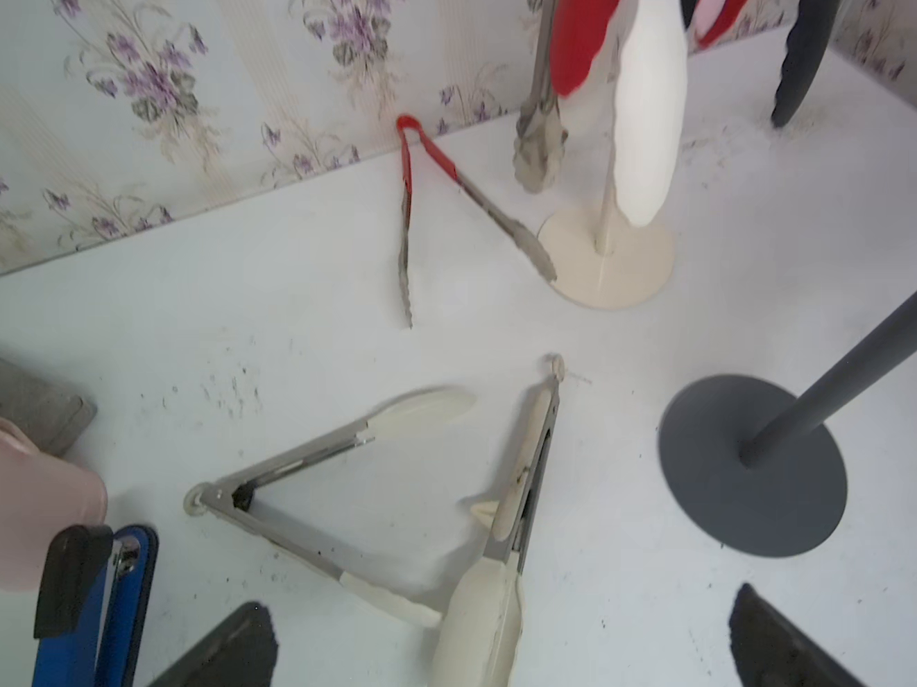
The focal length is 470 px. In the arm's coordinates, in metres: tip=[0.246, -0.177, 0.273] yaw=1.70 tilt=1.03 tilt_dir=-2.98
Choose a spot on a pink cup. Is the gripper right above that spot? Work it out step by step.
Pink cup: at (12, 494)
Where the gripper would land: (523, 656)
Gap right in the image ≈ -0.335 m
Gap up in the image ≈ 0.085 m
Image right, in the arm's axes = (cos(yaw), sin(yaw)) = (cos(1.70), sin(1.70)) = (-0.129, 0.992)
Image up, in the arm's axes = (-sin(yaw), cos(yaw)) = (-0.992, -0.129)
Move = gap right × image right + gap up × image up = -0.335 × (-0.129, 0.992) + 0.085 × (-0.992, -0.129) = (-0.041, -0.343) m
Target = tip + move = (0.246, -0.177) + (-0.041, -0.343) = (0.205, -0.520) m
Length of the move = √((-0.041)² + (-0.343)²) = 0.345 m
Lined up (within 0.02 m)? 0.345 ≥ 0.02, so no
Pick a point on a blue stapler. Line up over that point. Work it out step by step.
Blue stapler: at (100, 563)
Where the gripper would land: (523, 656)
Gap right in the image ≈ -0.287 m
Gap up in the image ≈ 0.049 m
Image right, in the arm's axes = (cos(yaw), sin(yaw)) = (cos(1.70), sin(1.70)) = (-0.129, 0.992)
Image up, in the arm's axes = (-sin(yaw), cos(yaw)) = (-0.992, -0.129)
Move = gap right × image right + gap up × image up = -0.287 × (-0.129, 0.992) + 0.049 × (-0.992, -0.129) = (-0.012, -0.291) m
Target = tip + move = (0.246, -0.177) + (-0.012, -0.291) = (0.234, -0.468) m
Length of the move = √((-0.012)² + (-0.291)²) = 0.291 m
Lined up to begin with (within 0.02 m)? 0.291 ≥ 0.02, so no
